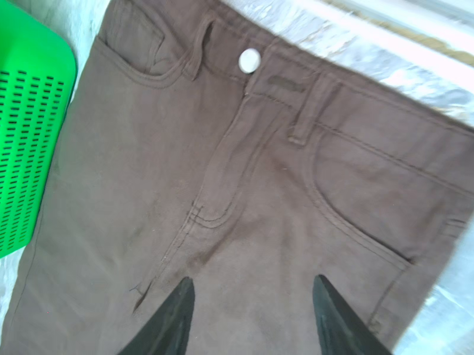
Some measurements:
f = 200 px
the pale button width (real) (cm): 2.0
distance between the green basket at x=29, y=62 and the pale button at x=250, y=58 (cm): 21.6
